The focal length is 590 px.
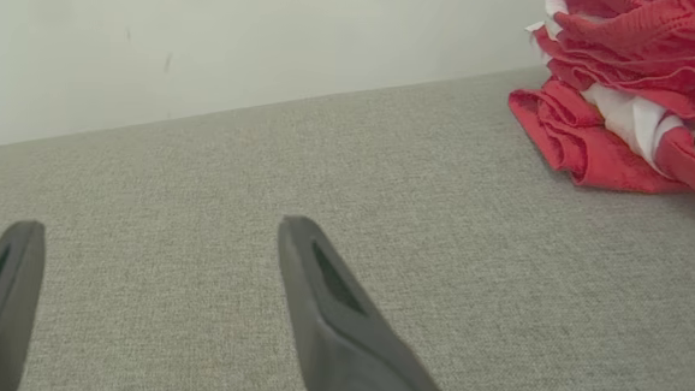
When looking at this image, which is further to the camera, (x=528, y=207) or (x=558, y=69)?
(x=558, y=69)

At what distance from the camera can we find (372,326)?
9.0cm

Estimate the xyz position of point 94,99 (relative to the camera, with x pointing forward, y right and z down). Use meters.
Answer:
(0.609, -0.274, -0.108)

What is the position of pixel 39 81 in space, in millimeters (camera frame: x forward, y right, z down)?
(591, -332, -128)

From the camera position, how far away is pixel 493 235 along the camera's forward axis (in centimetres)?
29.4

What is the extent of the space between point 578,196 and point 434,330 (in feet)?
0.380

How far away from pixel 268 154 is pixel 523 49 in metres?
0.372

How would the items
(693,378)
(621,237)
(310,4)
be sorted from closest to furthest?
1. (693,378)
2. (621,237)
3. (310,4)

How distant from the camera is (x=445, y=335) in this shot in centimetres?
24.2

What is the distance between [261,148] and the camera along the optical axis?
15.07 inches

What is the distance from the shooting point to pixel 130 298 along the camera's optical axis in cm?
25.5

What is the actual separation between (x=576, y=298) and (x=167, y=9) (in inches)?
18.85

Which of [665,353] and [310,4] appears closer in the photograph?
[665,353]

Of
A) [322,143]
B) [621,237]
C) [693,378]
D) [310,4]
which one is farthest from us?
[310,4]

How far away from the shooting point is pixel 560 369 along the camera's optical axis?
0.230 m

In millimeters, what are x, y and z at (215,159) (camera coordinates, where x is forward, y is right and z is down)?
(374, -84, -24)

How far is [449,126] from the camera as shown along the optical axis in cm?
39.4

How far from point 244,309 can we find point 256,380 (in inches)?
1.50

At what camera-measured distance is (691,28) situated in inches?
11.86

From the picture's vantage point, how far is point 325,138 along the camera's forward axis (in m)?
0.390

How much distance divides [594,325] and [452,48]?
44.4 cm

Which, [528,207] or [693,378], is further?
[528,207]

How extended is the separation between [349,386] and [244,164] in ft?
0.956
